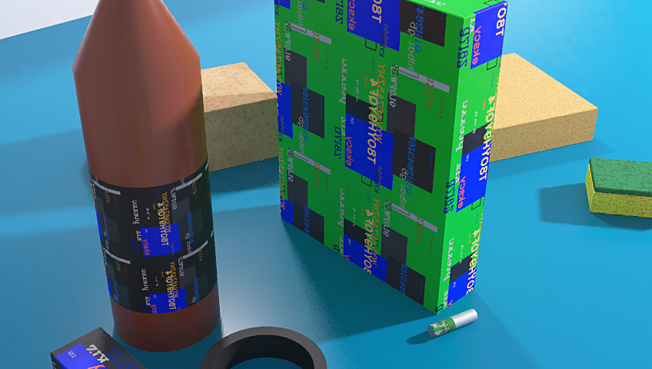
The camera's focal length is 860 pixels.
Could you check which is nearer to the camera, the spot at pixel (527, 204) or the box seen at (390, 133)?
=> When the spot at pixel (527, 204) and the box seen at (390, 133) are compared by distance to the camera, the closer is the box seen at (390, 133).
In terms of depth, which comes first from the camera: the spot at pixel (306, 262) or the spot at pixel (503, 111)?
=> Out of the spot at pixel (306, 262) and the spot at pixel (503, 111), closest to the camera is the spot at pixel (306, 262).
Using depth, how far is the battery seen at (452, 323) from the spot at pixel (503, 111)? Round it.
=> A straight line from the battery seen at (452, 323) to the spot at pixel (503, 111) would be 34 cm long.
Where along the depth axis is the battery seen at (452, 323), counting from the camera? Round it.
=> Along the camera's viewing axis, the battery seen at (452, 323) is 70 cm out.
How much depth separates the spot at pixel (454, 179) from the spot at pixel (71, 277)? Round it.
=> The depth gap between the spot at pixel (454, 179) and the farther spot at pixel (71, 277) is 11 cm.
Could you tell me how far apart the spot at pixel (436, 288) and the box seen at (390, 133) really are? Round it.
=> Between the spot at pixel (436, 288) and the box seen at (390, 133), the distance is 14 cm.
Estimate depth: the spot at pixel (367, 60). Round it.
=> In camera coordinates, the spot at pixel (367, 60) has a depth of 68 cm.
